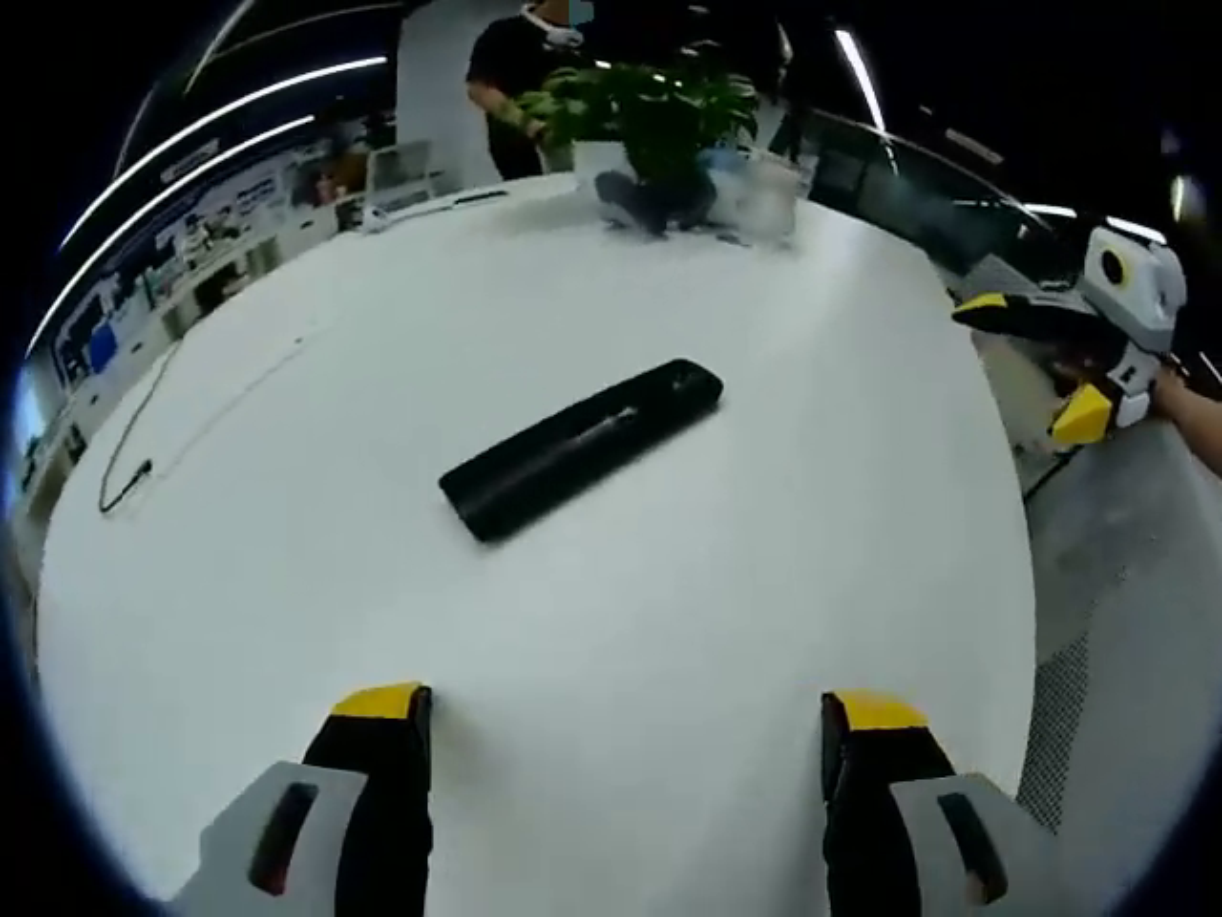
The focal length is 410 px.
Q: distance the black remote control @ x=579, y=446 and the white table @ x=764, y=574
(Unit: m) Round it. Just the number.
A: 0.10
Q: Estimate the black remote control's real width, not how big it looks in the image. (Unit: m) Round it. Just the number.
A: 0.04
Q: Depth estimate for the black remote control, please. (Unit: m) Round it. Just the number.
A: 0.18
